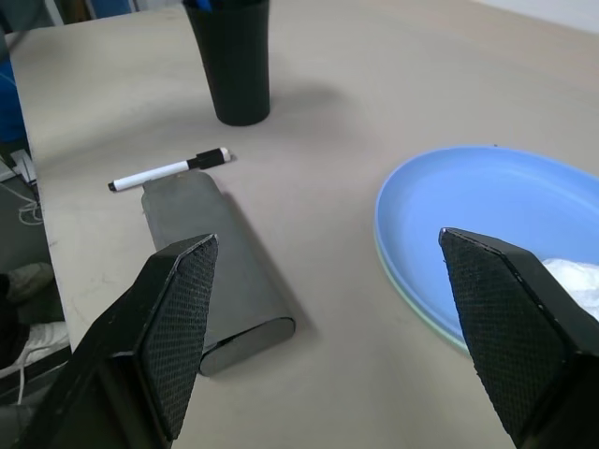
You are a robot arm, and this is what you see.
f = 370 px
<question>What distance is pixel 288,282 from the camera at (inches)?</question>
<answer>Approximately 10.1 in</answer>
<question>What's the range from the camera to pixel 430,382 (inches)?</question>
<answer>Approximately 7.9 in</answer>
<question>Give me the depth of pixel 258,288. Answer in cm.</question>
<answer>Approximately 22.1 cm</answer>
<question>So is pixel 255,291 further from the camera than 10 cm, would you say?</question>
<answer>Yep</answer>
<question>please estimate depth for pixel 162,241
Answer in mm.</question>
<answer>Approximately 245 mm</answer>
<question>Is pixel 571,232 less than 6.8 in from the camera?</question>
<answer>Nope</answer>
